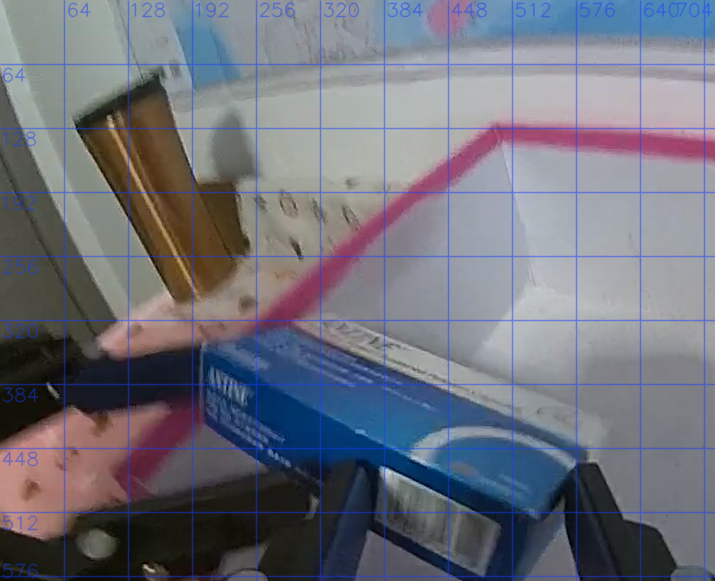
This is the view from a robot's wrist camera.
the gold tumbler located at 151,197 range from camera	17.2 in
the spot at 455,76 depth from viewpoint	12.6 in
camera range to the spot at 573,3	9.3 in
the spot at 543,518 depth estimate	3.7 in
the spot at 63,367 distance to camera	6.0 in
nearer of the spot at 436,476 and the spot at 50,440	The spot at 436,476
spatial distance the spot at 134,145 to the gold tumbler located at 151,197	1.9 in
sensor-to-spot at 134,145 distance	16.1 in
